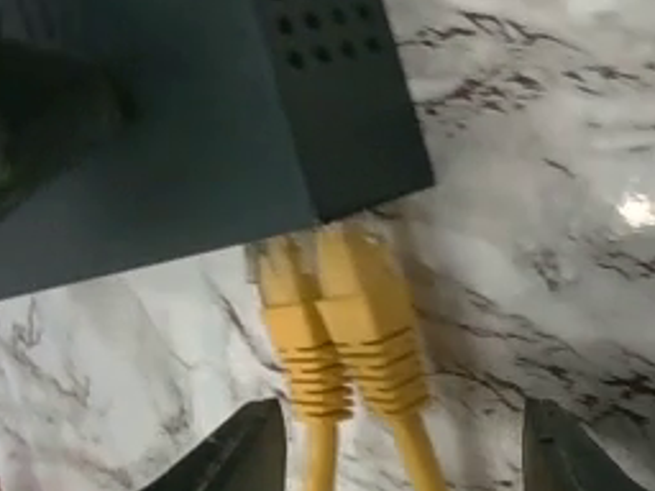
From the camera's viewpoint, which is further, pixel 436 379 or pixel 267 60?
pixel 436 379

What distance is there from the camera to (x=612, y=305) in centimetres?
14.0

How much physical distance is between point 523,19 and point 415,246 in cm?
4.6

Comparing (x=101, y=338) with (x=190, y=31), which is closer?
(x=190, y=31)

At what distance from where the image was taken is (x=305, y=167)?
0.475 ft

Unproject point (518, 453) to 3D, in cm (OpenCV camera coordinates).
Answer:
(3.2, 3.5, 16.4)

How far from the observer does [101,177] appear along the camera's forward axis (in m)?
0.191

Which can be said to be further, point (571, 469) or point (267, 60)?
point (267, 60)

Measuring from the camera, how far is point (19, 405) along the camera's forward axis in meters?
0.347

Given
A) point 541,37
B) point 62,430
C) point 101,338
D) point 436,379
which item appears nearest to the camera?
point 541,37

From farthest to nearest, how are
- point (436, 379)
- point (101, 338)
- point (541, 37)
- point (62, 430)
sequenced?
point (62, 430), point (101, 338), point (436, 379), point (541, 37)

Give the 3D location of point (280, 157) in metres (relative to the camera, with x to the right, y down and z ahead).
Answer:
(-0.007, -0.013, 0.147)

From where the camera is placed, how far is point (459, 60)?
0.150 m

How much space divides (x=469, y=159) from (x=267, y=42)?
35mm

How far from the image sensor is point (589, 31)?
0.428ft

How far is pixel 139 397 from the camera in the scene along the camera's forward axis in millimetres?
271

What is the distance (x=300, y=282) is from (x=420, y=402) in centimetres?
2.8

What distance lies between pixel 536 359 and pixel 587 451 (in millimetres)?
41

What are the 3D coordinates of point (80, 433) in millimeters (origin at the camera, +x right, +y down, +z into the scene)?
(-74, 57, 311)

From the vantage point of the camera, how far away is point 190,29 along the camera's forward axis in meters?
0.156

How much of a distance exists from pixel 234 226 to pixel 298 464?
75 millimetres

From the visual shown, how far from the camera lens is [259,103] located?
5.81 inches
